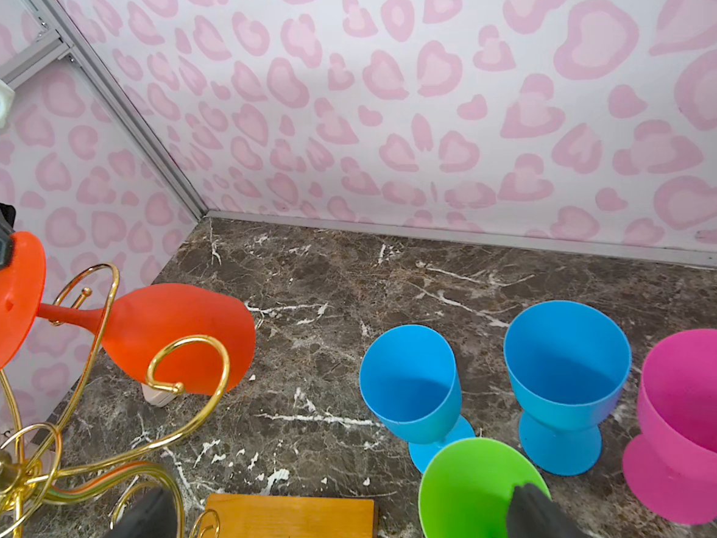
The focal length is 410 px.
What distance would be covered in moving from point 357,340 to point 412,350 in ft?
0.687

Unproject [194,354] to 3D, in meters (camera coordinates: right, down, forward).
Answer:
(-0.122, 0.060, 0.295)

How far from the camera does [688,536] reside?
0.355 meters

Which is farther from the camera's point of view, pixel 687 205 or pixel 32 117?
pixel 32 117

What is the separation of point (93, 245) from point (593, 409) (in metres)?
0.866

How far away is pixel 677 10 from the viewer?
37.1 centimetres

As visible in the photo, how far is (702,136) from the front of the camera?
1.417ft

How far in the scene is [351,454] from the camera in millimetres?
484

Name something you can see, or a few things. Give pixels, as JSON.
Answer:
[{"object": "red wine glass", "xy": [173, 331]}]

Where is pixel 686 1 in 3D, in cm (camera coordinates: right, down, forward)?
(27.6, -21.2, 36.4)

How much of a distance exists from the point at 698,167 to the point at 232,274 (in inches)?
26.92

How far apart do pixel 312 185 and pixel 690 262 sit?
1.806 feet

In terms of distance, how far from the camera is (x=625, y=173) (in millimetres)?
493

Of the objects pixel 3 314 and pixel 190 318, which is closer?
pixel 3 314

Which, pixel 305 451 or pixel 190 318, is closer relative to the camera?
pixel 190 318

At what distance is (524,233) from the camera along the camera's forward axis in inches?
24.39

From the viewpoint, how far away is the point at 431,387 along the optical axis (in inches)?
15.77

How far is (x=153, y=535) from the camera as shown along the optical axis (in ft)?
0.240
